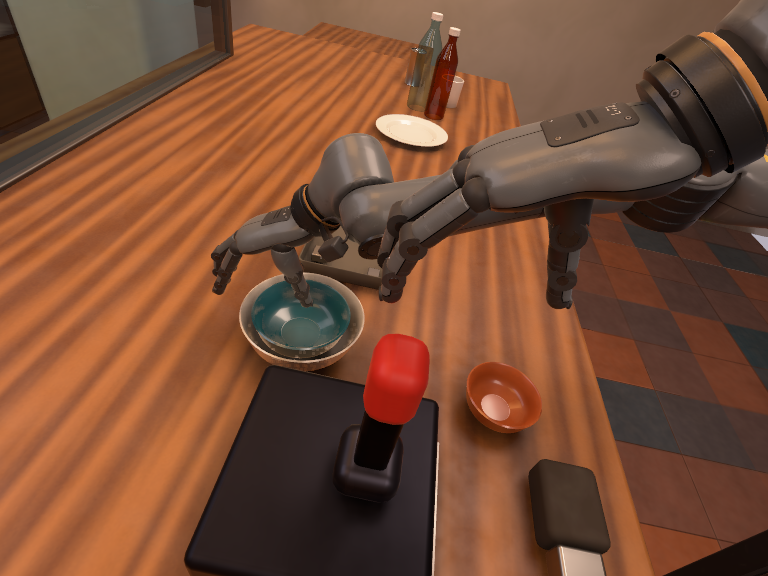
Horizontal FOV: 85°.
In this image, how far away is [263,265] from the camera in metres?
0.727

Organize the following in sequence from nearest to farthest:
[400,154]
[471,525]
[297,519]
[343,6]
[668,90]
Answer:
[668,90]
[297,519]
[471,525]
[400,154]
[343,6]

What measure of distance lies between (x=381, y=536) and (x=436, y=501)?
107mm

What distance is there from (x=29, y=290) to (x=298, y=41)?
1.604m

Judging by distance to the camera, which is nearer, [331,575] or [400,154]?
[331,575]

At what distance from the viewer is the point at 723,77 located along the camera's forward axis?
0.546 feet

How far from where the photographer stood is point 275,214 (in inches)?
20.25

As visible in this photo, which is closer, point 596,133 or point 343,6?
point 596,133

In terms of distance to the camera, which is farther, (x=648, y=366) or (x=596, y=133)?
(x=648, y=366)

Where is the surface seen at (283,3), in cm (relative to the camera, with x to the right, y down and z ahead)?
(-67.4, -190.7, 281.0)

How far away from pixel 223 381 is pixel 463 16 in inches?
116.78

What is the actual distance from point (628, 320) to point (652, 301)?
31.3 centimetres

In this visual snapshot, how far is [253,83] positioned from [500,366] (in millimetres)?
1223

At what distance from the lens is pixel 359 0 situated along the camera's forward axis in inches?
107.91

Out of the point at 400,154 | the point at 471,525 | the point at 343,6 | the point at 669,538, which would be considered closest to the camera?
the point at 471,525

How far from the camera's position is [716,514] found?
1.563 m

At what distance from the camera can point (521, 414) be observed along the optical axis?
576 mm

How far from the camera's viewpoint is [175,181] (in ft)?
2.846

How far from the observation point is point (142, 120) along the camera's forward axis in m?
1.036

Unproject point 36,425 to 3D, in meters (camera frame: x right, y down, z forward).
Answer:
(-0.389, 0.154, 0.470)

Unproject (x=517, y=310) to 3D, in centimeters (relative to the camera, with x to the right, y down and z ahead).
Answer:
(24.1, 4.1, 75.6)

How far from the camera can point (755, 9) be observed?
0.166 metres

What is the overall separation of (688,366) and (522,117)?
6.483 feet
